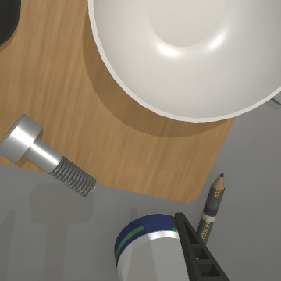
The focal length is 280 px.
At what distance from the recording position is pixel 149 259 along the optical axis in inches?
10.74

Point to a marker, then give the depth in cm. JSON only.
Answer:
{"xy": [210, 208], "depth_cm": 29.3}

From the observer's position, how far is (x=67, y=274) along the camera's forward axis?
306 millimetres

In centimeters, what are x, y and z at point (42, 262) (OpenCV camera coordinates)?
(-10.6, 13.2, 29.4)

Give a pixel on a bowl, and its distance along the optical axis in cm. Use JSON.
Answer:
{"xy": [207, 50], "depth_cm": 23.8}

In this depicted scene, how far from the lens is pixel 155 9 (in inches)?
8.66

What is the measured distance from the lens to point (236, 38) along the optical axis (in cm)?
23.4

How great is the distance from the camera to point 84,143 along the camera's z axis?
253 mm

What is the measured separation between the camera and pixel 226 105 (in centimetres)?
21.5

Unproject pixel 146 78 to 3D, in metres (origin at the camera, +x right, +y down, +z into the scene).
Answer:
(0.004, -0.047, 0.217)

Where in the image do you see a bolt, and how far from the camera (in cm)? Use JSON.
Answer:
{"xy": [43, 155], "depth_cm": 22.0}

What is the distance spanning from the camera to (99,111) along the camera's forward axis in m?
0.245

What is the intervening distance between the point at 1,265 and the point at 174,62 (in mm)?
268

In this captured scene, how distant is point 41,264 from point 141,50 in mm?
242

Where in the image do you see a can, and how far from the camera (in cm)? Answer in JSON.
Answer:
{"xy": [150, 250], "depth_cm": 26.9}

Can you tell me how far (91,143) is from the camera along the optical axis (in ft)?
0.834
